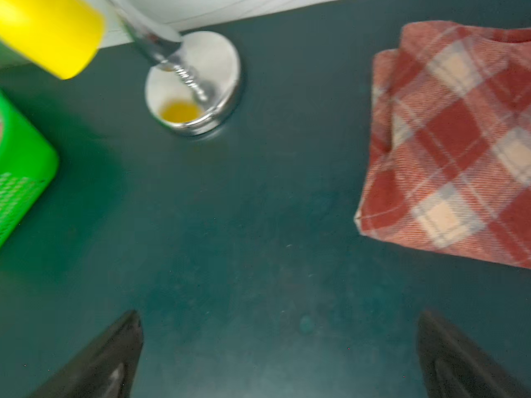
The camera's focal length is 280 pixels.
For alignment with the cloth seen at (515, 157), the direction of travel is right.
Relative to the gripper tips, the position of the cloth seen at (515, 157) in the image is higher.
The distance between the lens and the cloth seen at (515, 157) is 10.0 in.
